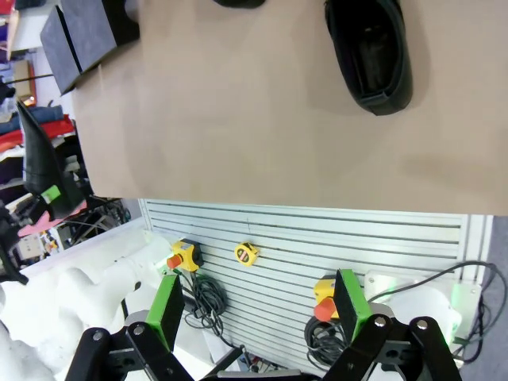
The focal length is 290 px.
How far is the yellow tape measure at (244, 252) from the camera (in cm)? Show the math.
Real span: about 5.8 cm
Edge pixels: (236, 246), (254, 260)
Span in the image = sqrt((254 - 236)^2 + (260 - 246)^2) = 23 px
Distance = focal length * real span / span in the image = 290 * 5.8 / 23 = 73.1 cm
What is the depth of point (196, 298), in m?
0.924
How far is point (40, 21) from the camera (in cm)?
211.0
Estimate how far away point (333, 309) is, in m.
0.521
